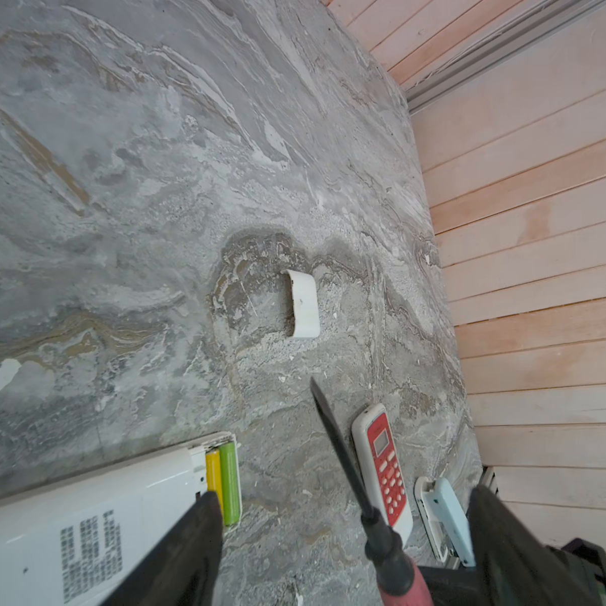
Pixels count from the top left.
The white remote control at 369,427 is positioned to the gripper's right.
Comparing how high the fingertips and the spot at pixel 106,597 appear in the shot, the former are higher.
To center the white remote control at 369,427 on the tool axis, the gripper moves 2.8 centimeters to the right and 15.0 centimeters down.
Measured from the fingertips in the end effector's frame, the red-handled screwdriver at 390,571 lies 2.0 centimeters to the right, 6.7 centimeters down and 2.1 centimeters forward.
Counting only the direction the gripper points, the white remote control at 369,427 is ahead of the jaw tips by 18.3 centimeters.
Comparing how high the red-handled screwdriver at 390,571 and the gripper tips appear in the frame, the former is lower.
